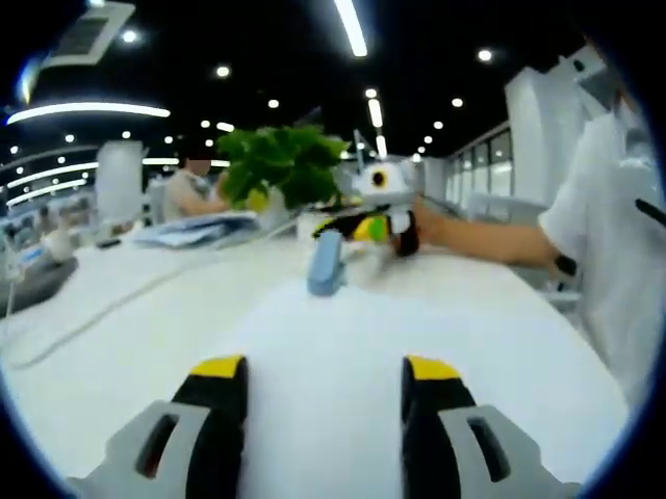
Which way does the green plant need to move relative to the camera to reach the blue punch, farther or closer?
Closer
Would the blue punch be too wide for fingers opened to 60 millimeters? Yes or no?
No
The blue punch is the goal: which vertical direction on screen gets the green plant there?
Down
